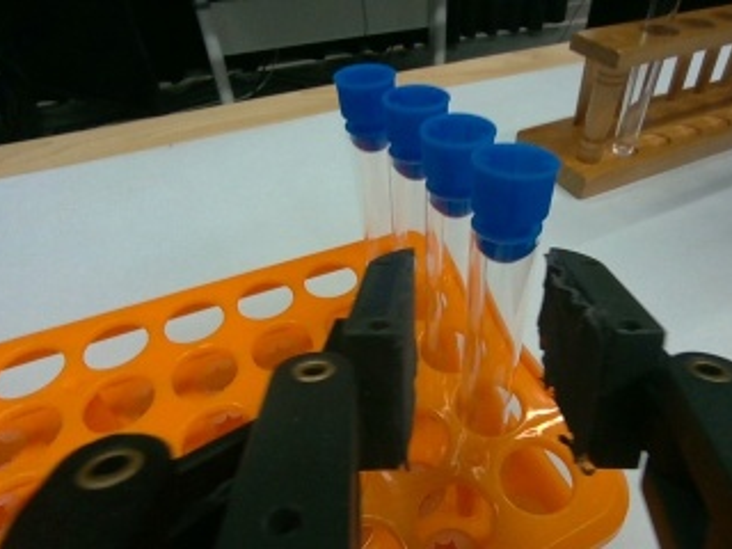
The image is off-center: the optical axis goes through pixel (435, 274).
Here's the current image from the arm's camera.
<question>Estimate the offset from the camera to the test tube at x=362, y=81 in inches, expressed along x right, y down, z forward.</question>
<answer>(-0.7, -2.0, 5.1)</answer>
